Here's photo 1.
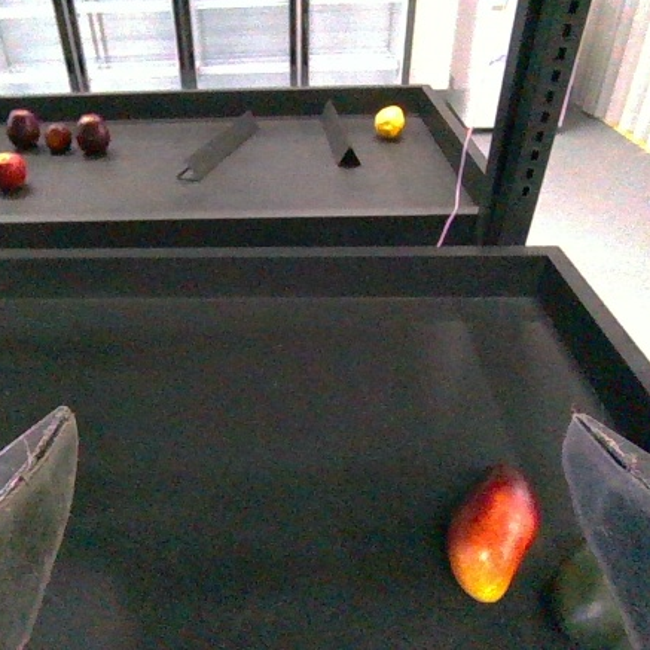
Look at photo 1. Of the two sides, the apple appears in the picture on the left.
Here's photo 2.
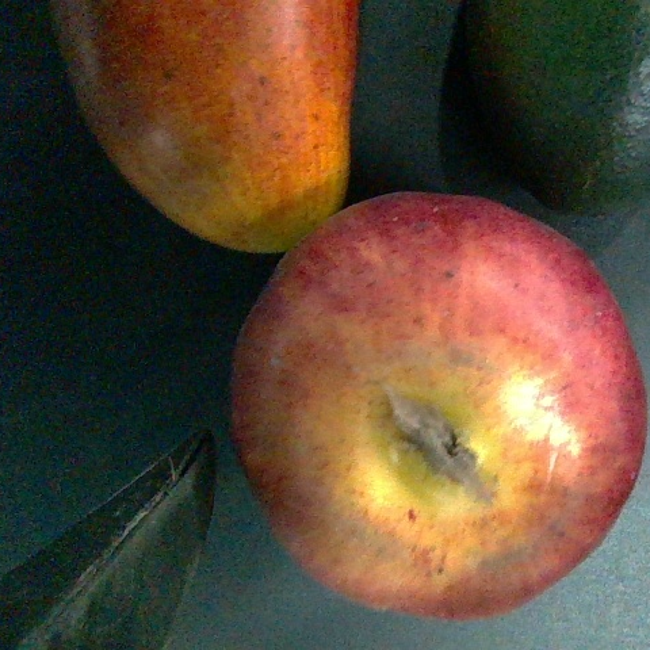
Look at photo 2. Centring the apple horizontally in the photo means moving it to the left.
